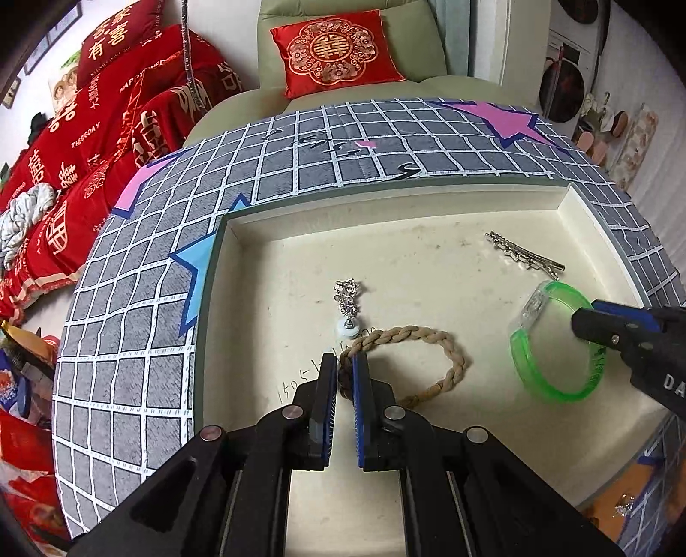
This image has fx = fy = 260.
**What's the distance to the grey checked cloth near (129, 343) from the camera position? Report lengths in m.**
0.153 metres

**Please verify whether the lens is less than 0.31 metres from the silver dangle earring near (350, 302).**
yes

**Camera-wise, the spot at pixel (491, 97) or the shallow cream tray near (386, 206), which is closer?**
the shallow cream tray near (386, 206)

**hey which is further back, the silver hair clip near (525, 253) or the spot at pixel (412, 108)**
the spot at pixel (412, 108)

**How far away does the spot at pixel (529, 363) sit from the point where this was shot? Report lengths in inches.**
4.3 inches

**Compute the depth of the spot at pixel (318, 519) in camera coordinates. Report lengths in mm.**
93 millimetres

